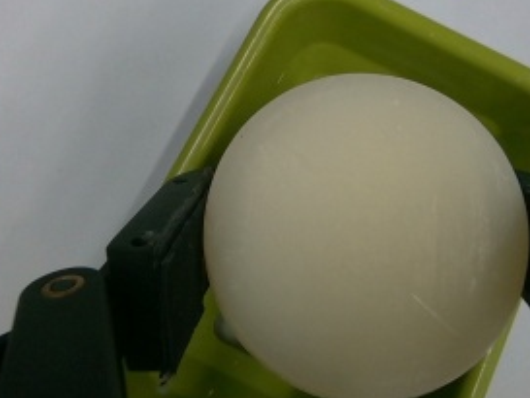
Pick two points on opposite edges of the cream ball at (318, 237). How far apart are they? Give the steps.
Physical size ≈ 6.0 cm
Endpoints: (204, 237), (527, 237)
Size in pixels = 527 - 204 = 323 px
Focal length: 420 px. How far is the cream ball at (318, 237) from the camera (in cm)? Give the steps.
Distance from the camera = focal length * physical size / size in pixels = 420 * 6.0 / 323 = 7.8 cm
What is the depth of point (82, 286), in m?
0.06
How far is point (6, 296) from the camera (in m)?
0.13
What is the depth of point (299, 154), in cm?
7.6
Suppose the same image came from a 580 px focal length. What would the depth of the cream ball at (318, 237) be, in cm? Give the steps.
Distance from the camera = focal length * physical size / size in pixels = 580 * 6.0 / 323 = 10.8 cm
